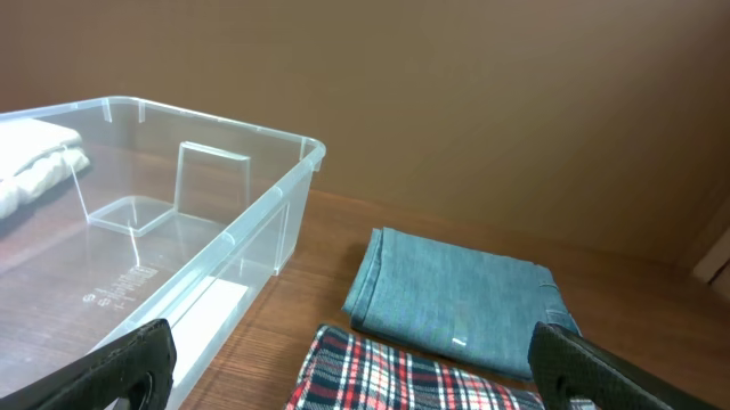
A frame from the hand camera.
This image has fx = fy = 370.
Operator: On the wrist camera, does the arm need to shift up or down to be pointed dead at the plaid?
A. up
B. down
Robot: B
Operator: Lateral shift needed to align the end effector with the denim?
A. 8.8 centimeters to the left
B. 8.8 centimeters to the right
Robot: B
Operator: left or right of the jaws: the container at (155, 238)
A. right
B. left
Robot: B
Operator: Give me the side offset to the plaid, measured from the fingertips.
Robot: 0.3 centimeters to the left
